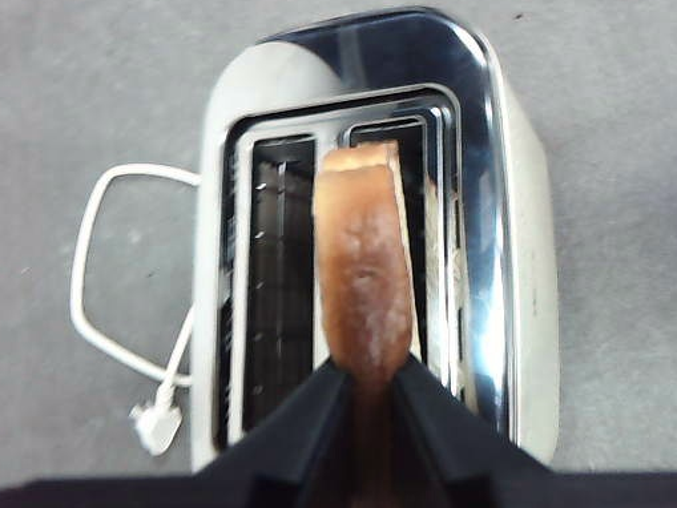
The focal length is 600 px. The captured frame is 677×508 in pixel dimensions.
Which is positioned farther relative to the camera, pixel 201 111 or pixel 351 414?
pixel 201 111

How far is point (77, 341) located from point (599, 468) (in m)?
0.462

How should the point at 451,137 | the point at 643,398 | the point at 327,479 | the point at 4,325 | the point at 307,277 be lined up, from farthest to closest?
1. the point at 4,325
2. the point at 643,398
3. the point at 307,277
4. the point at 451,137
5. the point at 327,479

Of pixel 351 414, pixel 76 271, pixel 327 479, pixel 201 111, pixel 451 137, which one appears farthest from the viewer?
pixel 76 271

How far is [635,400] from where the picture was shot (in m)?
0.373

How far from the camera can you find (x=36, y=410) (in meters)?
0.603

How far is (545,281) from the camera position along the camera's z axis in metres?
0.337

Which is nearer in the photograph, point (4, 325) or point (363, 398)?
point (363, 398)

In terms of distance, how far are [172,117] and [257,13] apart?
12.2 centimetres

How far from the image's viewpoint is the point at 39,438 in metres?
0.598

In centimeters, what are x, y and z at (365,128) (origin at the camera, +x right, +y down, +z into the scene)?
(1.2, -5.9, 27.9)

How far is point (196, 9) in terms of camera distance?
56.0 centimetres

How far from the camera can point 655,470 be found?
0.366 meters

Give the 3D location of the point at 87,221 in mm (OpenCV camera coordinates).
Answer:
(-240, -32, 596)

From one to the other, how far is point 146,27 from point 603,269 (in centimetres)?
46.7

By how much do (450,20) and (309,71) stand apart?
0.235 ft

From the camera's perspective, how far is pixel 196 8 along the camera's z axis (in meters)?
0.560

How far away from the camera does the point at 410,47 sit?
269 millimetres

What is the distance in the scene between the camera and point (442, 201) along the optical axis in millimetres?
250

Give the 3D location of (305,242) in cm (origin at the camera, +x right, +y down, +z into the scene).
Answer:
(-1.9, -0.6, 34.4)

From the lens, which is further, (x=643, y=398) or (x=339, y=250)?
(x=643, y=398)

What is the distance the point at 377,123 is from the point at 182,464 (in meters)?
0.372

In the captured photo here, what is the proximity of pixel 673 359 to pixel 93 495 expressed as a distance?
387 millimetres
